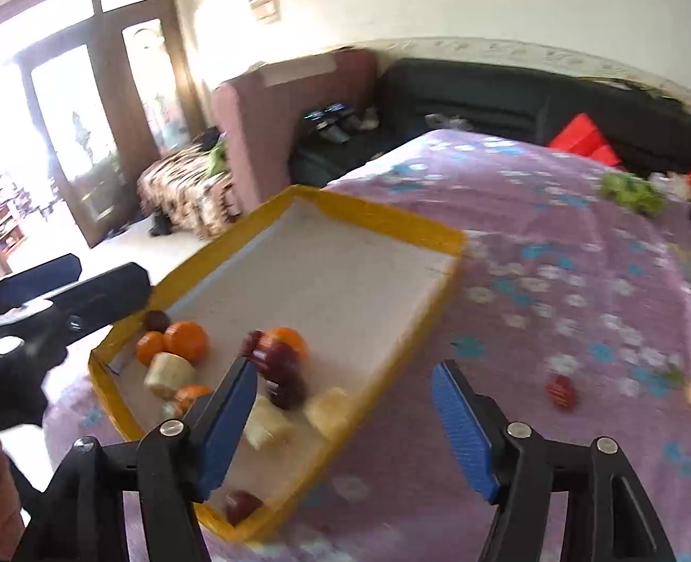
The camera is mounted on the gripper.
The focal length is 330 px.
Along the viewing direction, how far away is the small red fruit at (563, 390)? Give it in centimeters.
18.6 cm

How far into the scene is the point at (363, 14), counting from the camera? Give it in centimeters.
139.3 cm

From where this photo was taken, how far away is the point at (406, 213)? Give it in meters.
0.317 m

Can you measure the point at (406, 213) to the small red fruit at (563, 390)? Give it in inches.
8.6 in

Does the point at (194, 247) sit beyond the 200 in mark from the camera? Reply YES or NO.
NO

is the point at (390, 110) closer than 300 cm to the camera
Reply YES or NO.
YES

